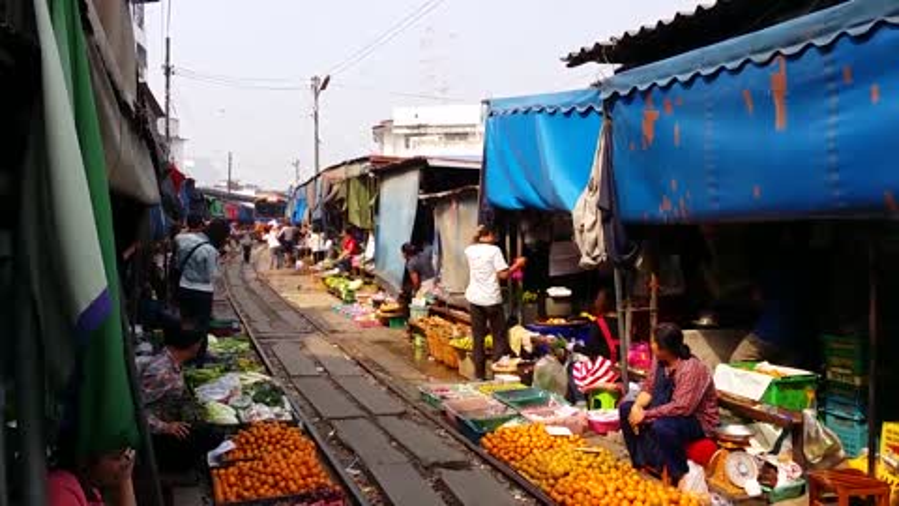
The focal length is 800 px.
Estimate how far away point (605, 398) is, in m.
8.51
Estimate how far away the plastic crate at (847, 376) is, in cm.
637.5
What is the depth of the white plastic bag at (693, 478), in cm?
600.0
